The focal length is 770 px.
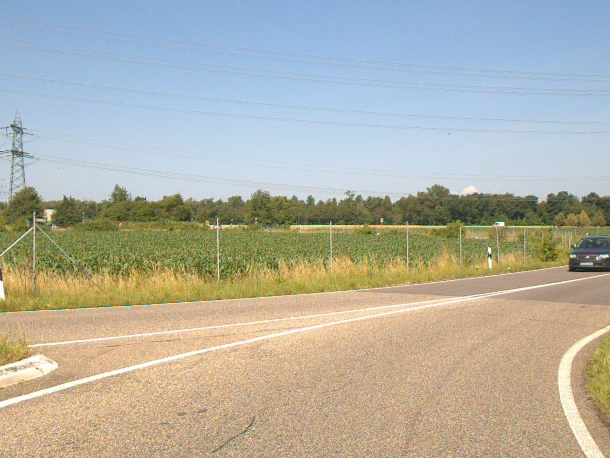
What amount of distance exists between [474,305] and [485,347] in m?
6.18

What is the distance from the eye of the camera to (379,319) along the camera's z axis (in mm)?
14121

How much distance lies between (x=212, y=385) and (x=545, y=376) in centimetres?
382

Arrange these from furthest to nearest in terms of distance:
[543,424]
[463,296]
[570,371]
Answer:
[463,296]
[570,371]
[543,424]

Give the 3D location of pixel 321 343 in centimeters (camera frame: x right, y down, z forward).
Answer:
(23, 154, 1094)

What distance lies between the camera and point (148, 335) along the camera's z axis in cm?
1154

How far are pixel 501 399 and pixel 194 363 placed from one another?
352 cm

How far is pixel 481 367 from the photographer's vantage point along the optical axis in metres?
9.24

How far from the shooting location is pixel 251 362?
924cm

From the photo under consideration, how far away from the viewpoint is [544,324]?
1399 centimetres

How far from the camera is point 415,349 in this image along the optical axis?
34.9ft

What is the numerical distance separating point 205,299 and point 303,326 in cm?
569

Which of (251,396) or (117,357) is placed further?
(117,357)

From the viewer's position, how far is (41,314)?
14.8 m

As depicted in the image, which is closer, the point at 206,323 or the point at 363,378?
the point at 363,378

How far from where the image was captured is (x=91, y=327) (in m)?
12.6

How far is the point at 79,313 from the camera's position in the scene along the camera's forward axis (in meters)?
15.0

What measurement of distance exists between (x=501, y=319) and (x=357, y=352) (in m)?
5.35

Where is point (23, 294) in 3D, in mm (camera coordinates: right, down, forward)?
(-6102, 1350, 16735)

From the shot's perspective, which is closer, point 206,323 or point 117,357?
point 117,357

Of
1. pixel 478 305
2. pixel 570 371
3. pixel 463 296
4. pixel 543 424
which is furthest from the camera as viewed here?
pixel 463 296

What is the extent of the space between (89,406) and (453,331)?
24.3ft

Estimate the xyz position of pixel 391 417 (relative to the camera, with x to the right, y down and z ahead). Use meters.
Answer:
(0.73, 1.52, 6.55)
